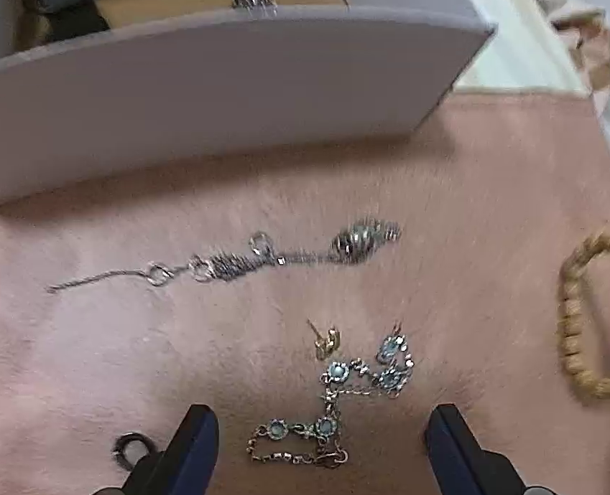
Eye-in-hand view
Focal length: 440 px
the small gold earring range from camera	5.9 inches
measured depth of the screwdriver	No screwdriver in this image
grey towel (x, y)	Not in frame
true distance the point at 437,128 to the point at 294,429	5.7 inches
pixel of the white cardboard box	189,112
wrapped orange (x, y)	Not in the image
